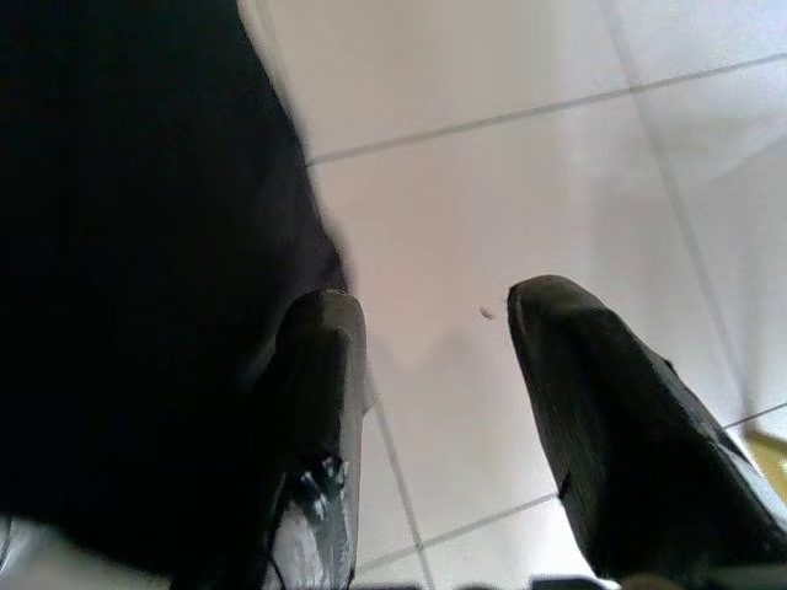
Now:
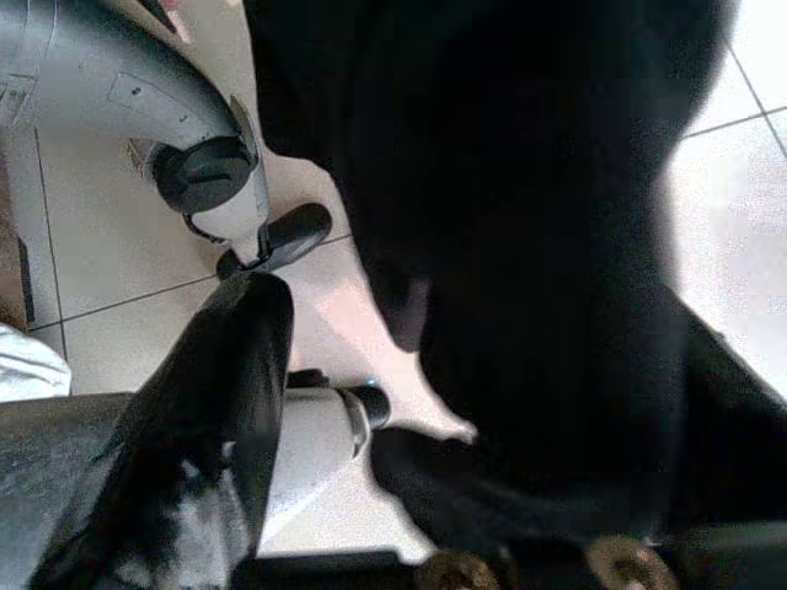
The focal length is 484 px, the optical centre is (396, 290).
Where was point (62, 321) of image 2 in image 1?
out of view
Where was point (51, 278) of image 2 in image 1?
out of view
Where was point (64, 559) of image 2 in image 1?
on the gripper
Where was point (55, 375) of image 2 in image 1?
out of view
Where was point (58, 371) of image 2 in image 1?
out of view
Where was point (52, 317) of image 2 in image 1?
out of view
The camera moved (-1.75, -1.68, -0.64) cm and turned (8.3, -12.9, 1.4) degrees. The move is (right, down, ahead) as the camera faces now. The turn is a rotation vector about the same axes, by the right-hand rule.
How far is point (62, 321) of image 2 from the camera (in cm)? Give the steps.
In image 1: out of view, so can't triangulate
Estimated depth ≈ 75.8 cm
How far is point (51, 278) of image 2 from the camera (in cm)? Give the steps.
In image 1: out of view, so can't triangulate
Estimated depth ≈ 77.0 cm
